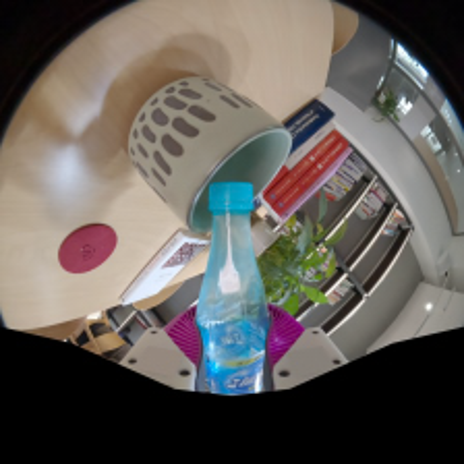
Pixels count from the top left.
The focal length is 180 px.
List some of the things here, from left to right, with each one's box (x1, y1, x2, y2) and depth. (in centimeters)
1. red round coaster: [58, 224, 118, 273]; 15.6 cm
2. white booklet: [120, 230, 209, 304]; 35.9 cm
3. beige ceramic pot: [128, 77, 292, 232]; 7.7 cm
4. red book: [263, 166, 290, 203]; 28.1 cm
5. red book: [267, 130, 342, 205]; 27.9 cm
6. red book: [273, 137, 348, 215]; 26.7 cm
7. dark blue book: [284, 99, 336, 153]; 25.7 cm
8. white booklet: [284, 120, 336, 170]; 26.3 cm
9. magazine rack shelf: [296, 143, 414, 334]; 170.8 cm

